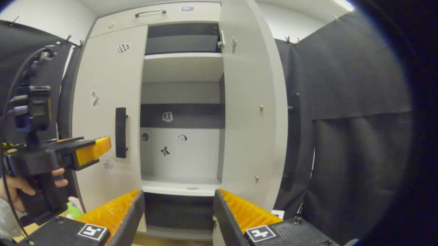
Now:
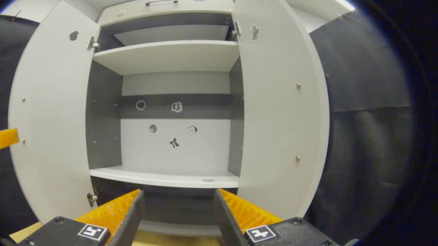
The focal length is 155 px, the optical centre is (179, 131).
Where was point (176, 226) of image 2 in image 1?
[165, 231]
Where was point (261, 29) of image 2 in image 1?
[238, 43]
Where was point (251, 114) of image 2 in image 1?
[231, 126]
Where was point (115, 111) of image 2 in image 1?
hidden
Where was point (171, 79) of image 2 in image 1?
[162, 89]
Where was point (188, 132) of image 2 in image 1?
[178, 141]
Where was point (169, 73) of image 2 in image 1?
[160, 84]
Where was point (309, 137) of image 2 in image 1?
[267, 158]
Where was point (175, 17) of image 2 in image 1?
[163, 28]
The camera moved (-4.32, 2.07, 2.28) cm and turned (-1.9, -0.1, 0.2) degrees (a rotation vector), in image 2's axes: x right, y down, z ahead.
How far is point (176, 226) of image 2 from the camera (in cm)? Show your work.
In image 1: (165, 231)
Lens distortion: too large to triangulate
Depth by eye ≈ 50.0 cm
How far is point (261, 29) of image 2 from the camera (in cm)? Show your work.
In image 1: (238, 43)
Lens distortion: too large to triangulate
Depth by eye ≈ 19.2 cm
